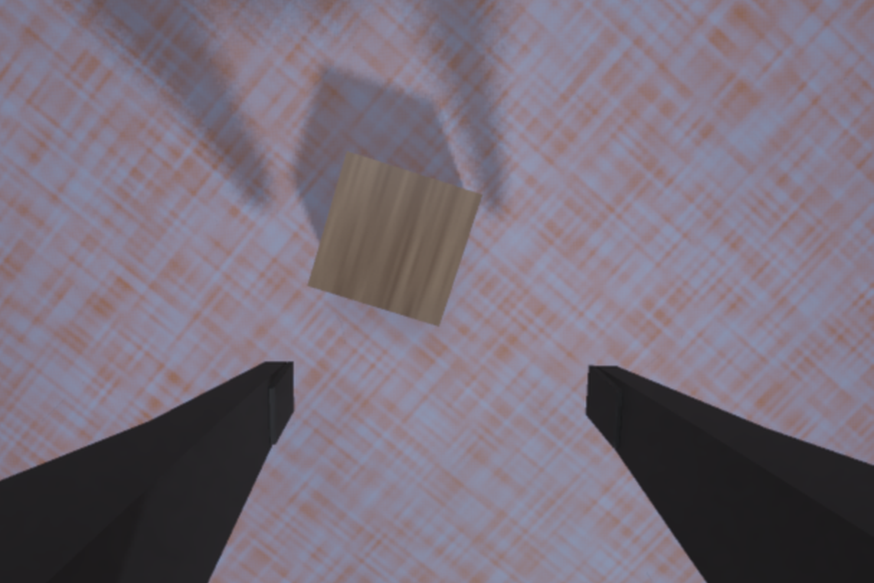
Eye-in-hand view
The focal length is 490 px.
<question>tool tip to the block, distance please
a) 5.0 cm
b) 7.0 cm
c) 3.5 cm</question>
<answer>a</answer>
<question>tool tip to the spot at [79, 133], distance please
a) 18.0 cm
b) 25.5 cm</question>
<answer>a</answer>
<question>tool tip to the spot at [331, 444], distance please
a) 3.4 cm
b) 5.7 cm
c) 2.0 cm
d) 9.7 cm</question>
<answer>d</answer>
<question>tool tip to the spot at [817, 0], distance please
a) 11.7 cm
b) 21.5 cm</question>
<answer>b</answer>
